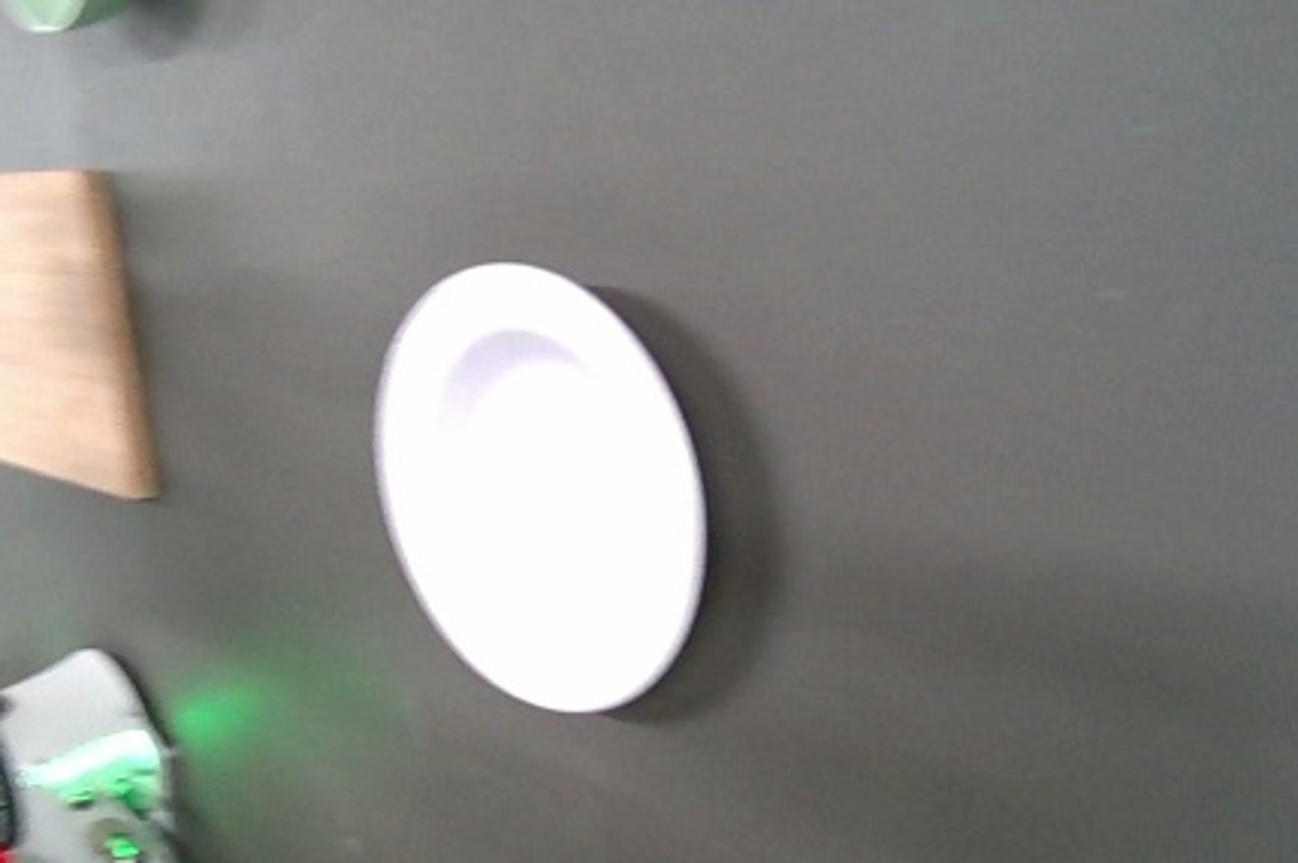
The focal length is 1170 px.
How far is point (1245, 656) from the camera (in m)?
0.399
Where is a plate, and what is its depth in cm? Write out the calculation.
Pixel: (538, 478)
Edge pixels: (468, 270), (613, 705)
Size in pixels = sqrt((613 - 468)^2 + (705 - 270)^2) = 459 px
Physical size ≈ 21.7 cm
Depth = focal length * physical size / size in pixels = 1170 * 21.7 / 459 = 55.3 cm
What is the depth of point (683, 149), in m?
0.494
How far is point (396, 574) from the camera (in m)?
0.709
